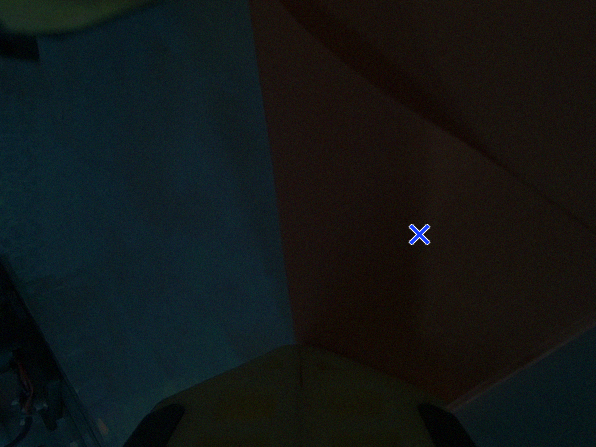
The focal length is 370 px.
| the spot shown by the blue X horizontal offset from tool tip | 2.1 centimeters right |
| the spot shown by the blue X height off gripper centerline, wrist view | 4.3 centimeters up |
